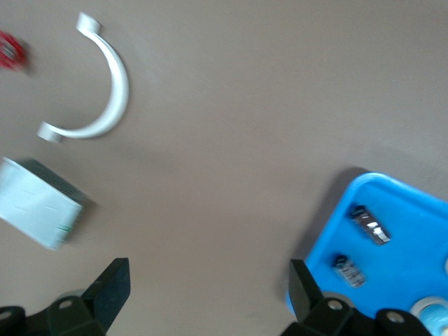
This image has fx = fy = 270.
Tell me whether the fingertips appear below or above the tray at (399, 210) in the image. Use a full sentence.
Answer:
The fingertips appear below the tray at (399, 210) in the image.
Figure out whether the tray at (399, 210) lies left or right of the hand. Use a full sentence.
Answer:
To line up with the tray at (399, 210), the gripper must shift right.
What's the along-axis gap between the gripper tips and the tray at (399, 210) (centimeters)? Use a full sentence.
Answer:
The fingertips would come level with the tray at (399, 210) after a forward move of 26.0 cm.
